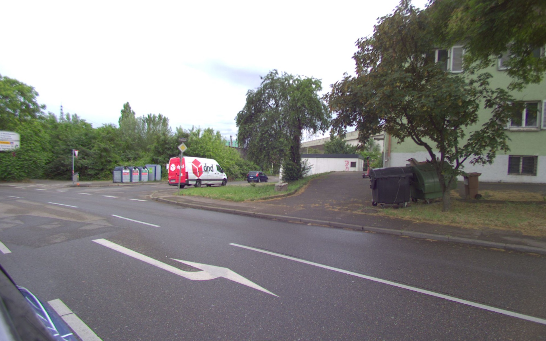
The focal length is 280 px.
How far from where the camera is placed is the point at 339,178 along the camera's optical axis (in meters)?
17.4

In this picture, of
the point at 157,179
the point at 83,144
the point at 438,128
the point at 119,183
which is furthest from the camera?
the point at 83,144

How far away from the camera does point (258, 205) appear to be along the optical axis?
11.8m

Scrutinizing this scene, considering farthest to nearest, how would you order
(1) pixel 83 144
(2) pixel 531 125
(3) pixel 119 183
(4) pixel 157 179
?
(1) pixel 83 144 → (4) pixel 157 179 → (3) pixel 119 183 → (2) pixel 531 125

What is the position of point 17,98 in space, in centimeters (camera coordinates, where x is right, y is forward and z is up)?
(-2524, 2852, 697)

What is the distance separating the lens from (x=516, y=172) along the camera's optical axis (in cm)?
1390

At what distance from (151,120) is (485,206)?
4197 centimetres

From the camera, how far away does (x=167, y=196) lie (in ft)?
55.3

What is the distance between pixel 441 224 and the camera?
775 cm

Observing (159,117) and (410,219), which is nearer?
(410,219)

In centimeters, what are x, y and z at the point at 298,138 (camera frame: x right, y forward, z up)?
(194, 1871, 200)

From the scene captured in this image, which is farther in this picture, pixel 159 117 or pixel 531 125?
pixel 159 117

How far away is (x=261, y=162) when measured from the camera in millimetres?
17105

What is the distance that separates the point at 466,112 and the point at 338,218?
473cm

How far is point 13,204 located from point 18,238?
8.85m

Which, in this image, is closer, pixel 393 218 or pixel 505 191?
pixel 393 218

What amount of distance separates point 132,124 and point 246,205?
3783 cm

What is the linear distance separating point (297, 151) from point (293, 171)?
1.34m

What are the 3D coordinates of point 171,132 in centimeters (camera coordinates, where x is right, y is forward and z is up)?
(-1551, 4529, 577)

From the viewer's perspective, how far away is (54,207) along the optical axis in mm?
11806

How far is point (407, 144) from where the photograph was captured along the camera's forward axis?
50.9 feet

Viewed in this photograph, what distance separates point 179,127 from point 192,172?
25498 millimetres

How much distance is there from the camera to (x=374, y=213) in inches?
375
